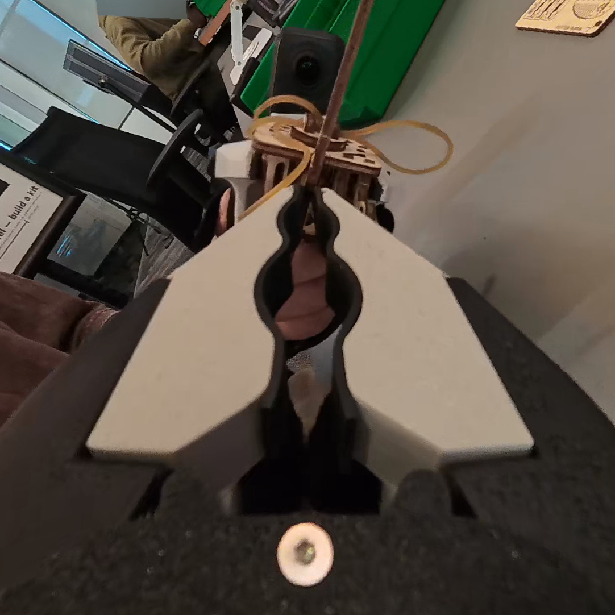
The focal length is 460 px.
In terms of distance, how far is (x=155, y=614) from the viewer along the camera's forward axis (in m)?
0.05

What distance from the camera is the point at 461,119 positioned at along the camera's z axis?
36.1 cm

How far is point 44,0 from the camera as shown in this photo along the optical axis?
4055mm

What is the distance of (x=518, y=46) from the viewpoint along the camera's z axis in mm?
340

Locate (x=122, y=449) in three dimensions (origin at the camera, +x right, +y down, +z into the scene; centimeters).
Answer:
(-2.6, 1.9, 6.8)

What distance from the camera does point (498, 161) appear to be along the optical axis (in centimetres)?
30.8

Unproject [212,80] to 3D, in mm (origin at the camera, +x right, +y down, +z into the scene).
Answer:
(-405, -992, 1839)

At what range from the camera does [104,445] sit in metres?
0.07

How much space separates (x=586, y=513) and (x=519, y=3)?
45.0 cm

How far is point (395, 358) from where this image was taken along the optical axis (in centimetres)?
8.0

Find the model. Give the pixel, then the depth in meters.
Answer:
[314,157], 0.143 meters

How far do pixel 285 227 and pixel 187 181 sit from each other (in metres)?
1.13

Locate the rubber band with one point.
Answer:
(418,148)

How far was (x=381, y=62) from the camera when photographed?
44.7cm
